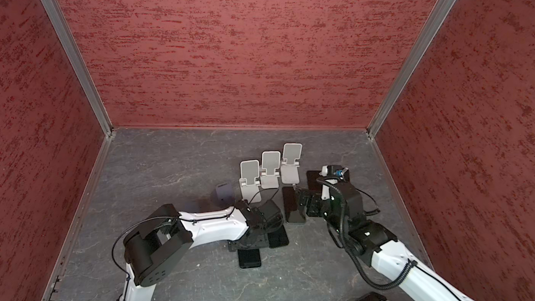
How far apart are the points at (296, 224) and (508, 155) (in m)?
0.574
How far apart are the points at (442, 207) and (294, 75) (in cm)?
65.3
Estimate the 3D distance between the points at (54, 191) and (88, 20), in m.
0.563
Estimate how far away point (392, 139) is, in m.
1.136
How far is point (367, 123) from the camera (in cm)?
125.1
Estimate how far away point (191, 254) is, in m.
0.885
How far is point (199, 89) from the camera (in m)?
1.100
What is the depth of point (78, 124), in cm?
104.6
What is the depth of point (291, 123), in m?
1.250
